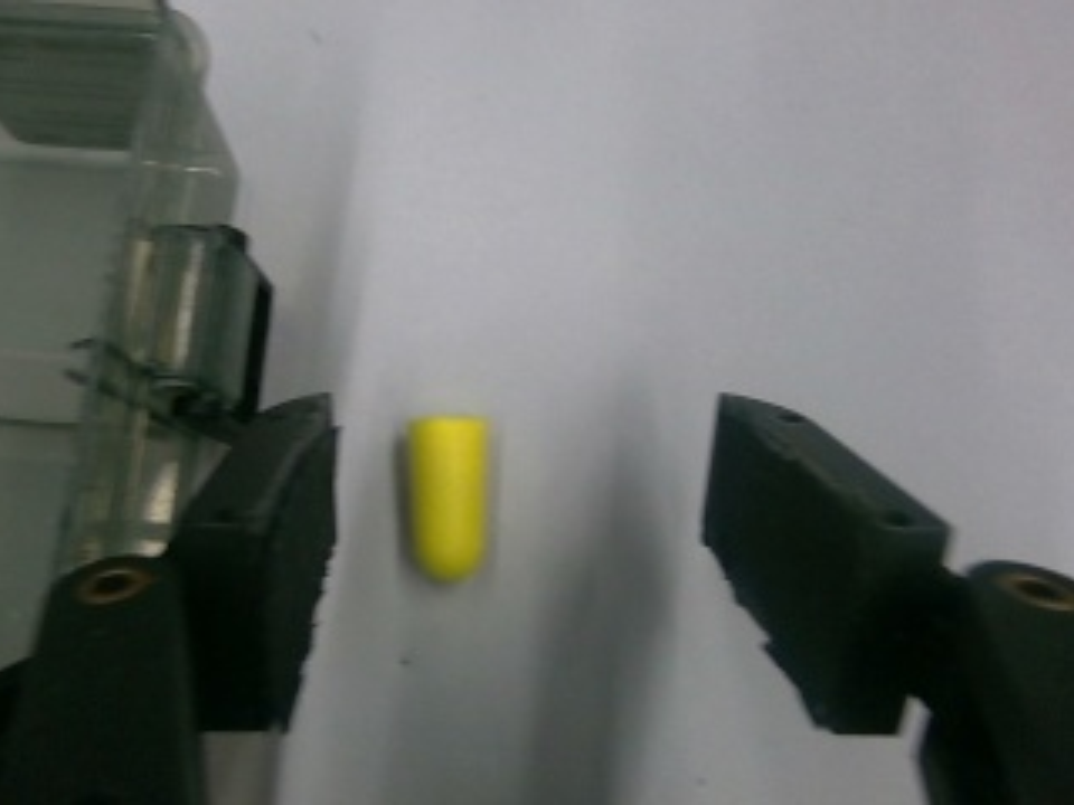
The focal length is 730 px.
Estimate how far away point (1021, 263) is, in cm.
13.4
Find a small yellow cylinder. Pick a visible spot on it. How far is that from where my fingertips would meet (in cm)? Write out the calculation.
Where the fingertips would meet: at (522, 451), depth: about 11.4 cm
Small yellow cylinder: at (448, 441), depth: about 11.0 cm
Ahead = object depth - fingertip depth = 11.0 - 11.4 = -0.4 cm
Right of the fingertips: about -1.1 cm
Down from the fingertips: about -0.2 cm
Total distance = sqrt(ahead^2 + right^2 + down^2) = sqrt((-0.4)^2 + (-1.1)^2 + (-0.2)^2) = 1.2 cm
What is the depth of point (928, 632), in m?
0.066
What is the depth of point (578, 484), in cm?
12.3
